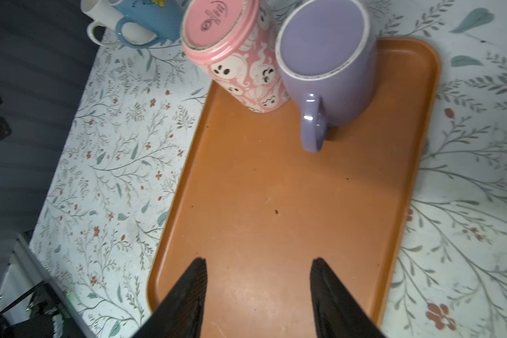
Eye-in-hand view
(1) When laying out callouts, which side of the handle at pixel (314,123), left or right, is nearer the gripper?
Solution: left
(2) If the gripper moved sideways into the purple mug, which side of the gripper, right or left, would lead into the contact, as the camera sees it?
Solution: right
